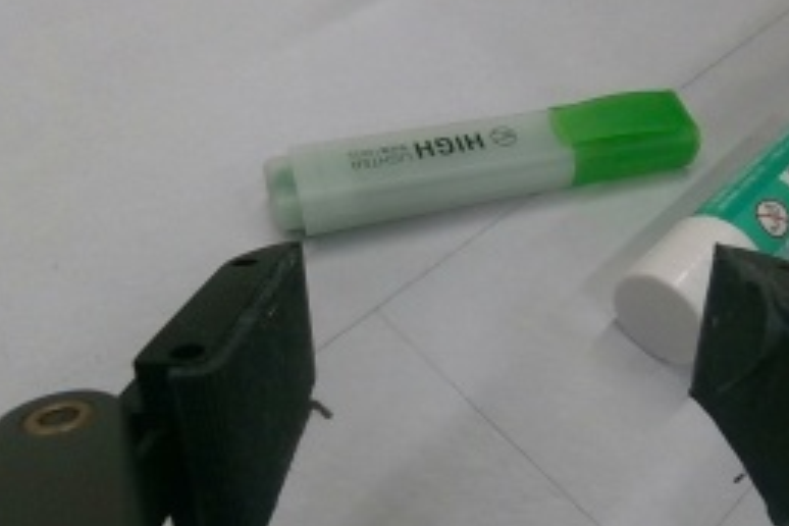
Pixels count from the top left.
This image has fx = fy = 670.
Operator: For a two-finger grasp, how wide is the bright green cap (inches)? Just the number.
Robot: 0.9
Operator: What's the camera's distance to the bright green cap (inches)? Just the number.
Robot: 7.2
